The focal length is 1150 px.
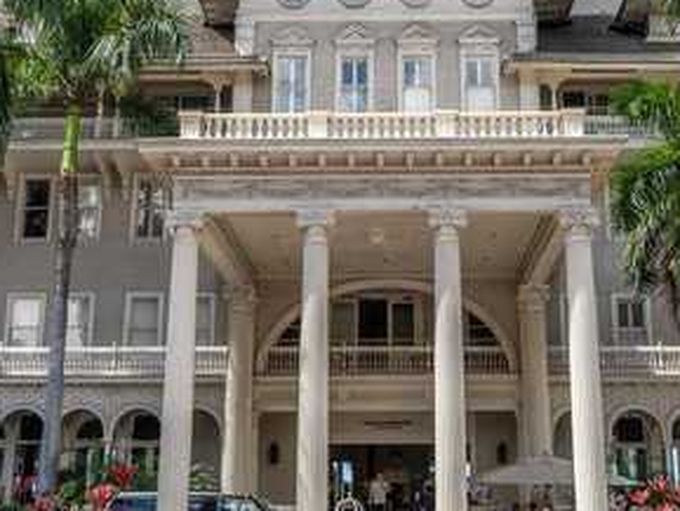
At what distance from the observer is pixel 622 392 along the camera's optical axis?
117 feet

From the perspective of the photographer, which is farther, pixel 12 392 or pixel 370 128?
pixel 12 392

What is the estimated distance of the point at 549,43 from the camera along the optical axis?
3833cm

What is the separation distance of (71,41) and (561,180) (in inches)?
517

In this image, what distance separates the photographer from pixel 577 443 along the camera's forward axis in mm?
24517

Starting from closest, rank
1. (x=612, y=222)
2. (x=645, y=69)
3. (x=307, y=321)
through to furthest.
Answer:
1. (x=307, y=321)
2. (x=612, y=222)
3. (x=645, y=69)

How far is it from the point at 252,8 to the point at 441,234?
1409cm

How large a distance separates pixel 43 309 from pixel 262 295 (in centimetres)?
752

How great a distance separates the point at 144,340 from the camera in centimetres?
3775

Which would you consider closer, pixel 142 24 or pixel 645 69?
pixel 142 24

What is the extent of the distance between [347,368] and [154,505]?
8920 millimetres

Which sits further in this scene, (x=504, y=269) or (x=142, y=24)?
(x=504, y=269)

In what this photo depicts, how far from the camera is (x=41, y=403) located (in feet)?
118

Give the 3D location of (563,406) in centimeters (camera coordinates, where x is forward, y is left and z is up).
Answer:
(3556, -664, -440)

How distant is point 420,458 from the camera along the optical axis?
38326 mm

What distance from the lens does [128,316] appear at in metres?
37.8

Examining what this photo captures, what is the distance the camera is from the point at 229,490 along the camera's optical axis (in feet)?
107

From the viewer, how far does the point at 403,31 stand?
36.2m

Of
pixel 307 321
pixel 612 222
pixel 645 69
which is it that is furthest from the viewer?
pixel 645 69

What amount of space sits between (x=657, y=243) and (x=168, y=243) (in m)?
15.9

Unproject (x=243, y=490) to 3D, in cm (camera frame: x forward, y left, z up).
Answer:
(3358, 276, -658)

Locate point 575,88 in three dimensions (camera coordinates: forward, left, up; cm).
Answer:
(3852, -786, 561)

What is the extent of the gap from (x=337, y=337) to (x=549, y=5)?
1363 centimetres
